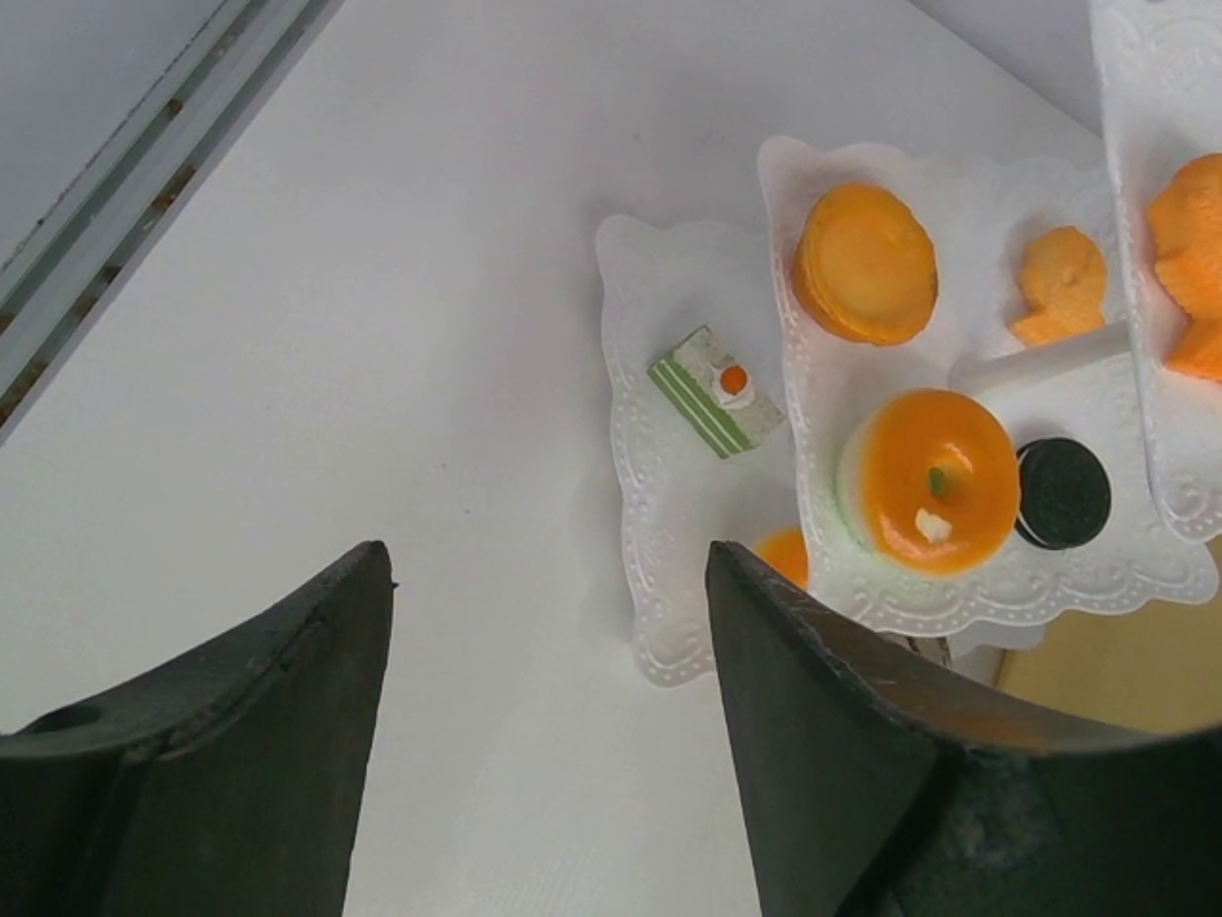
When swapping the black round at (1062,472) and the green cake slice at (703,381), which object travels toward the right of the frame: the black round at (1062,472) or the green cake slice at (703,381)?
the green cake slice

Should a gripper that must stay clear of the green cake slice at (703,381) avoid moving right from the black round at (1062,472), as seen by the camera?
no

